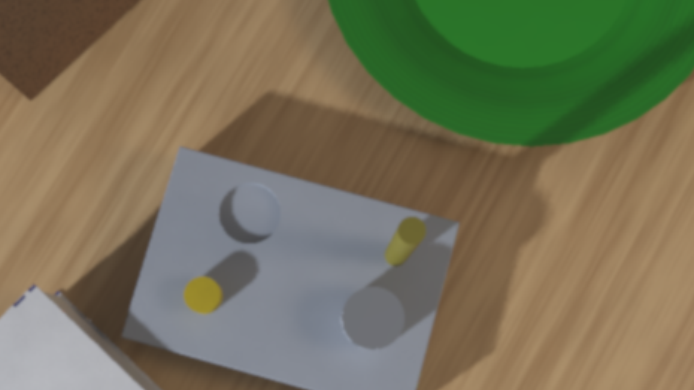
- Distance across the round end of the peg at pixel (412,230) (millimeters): 10mm
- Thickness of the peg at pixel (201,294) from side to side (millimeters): 15mm
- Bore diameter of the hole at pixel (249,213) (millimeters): 27mm
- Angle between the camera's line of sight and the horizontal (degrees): 78°
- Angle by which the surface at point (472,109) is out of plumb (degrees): 77°
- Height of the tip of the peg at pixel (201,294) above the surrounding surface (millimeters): 9mm
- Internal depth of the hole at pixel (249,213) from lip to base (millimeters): 3mm
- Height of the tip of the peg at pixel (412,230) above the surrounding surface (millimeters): 64mm
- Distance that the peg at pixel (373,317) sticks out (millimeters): 15mm
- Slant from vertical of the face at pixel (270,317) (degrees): 90°
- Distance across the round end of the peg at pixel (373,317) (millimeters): 26mm
